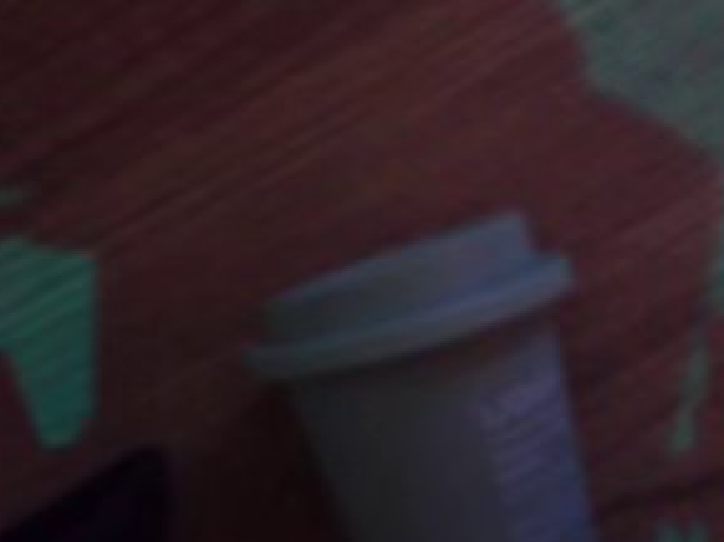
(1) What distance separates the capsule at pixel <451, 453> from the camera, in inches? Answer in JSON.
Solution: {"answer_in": 4.4}
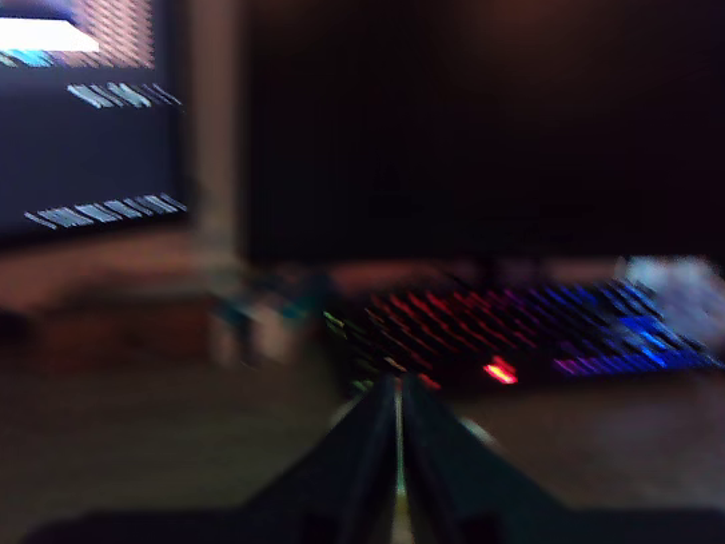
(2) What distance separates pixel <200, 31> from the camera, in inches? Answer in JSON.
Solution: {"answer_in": 19.5}
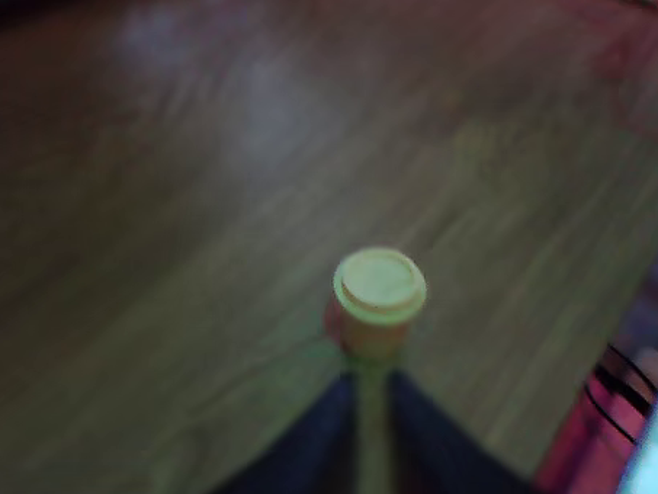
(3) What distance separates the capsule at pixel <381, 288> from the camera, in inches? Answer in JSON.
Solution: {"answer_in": 10.1}
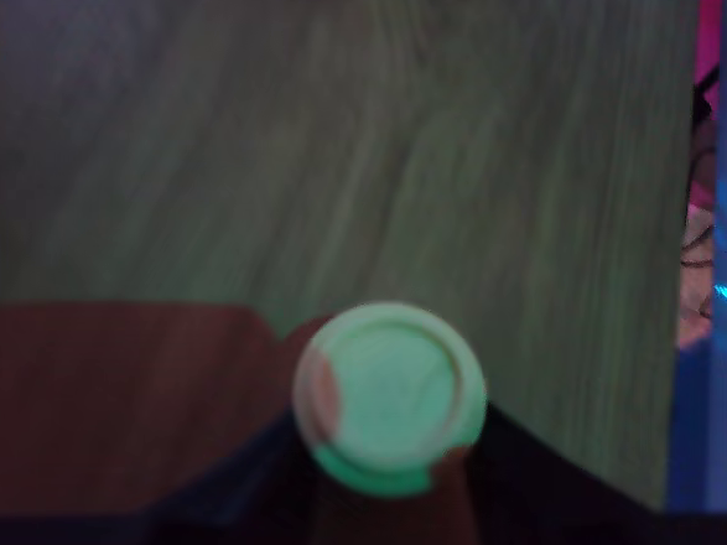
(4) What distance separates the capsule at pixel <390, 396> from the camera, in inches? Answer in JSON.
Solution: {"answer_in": 3.5}
